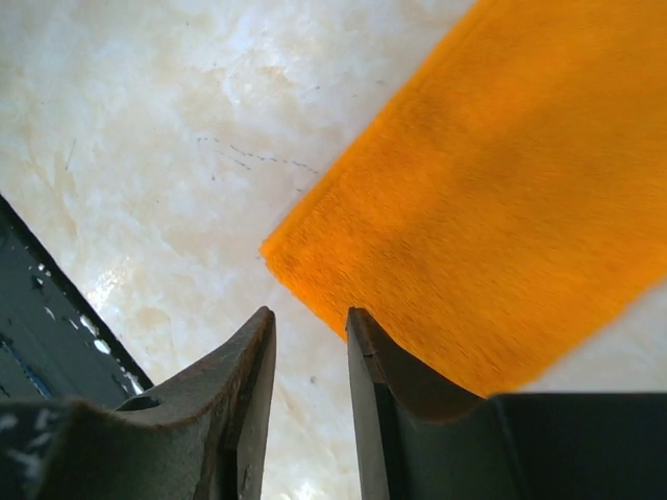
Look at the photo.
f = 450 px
Determine the left-right offset of the orange towel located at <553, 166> from the fingertips. Report lengths in millimetres. Just the number. Count left as positive. -> -97
Report the distance the orange towel lies ahead of the fingertips along the gripper's heading. Report lengths in millimetres. Just the number. -> 64
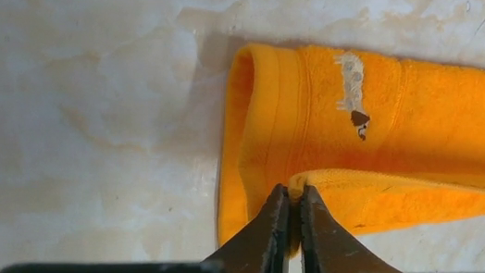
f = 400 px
Determine the left-right offset of the plain orange towel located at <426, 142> from the fingertips. Report lengths in millimetres. Just the number. Use signs: + is left. -> -85
Report the distance the plain orange towel lies ahead of the fingertips along the gripper's heading. Report lengths in millimetres. Just the number. -> 87
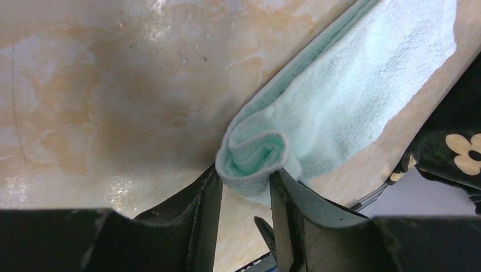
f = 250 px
Determine the left-right offset of the towel located at <317, 114> from the fingertips. Report lengths in millimetres. Just the number. Count left as positive. -> -49
Report the distance the towel located at <317, 114> lies ahead of the fingertips along the gripper's heading. Report lengths in millimetres. Just the number. -> 35
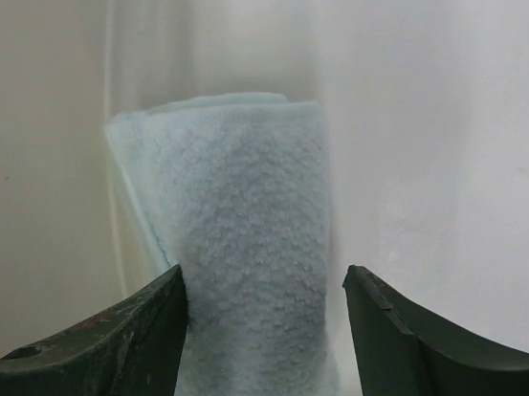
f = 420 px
Determine the left-right offset of the white bin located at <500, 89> from the fingertips. Report lengths in millimetres. Just the number. Positive means left. -> -89
Report the distance the white bin lies ahead of the fingertips along the gripper's heading. Report lengths in millimetres. Just the number. -> 60
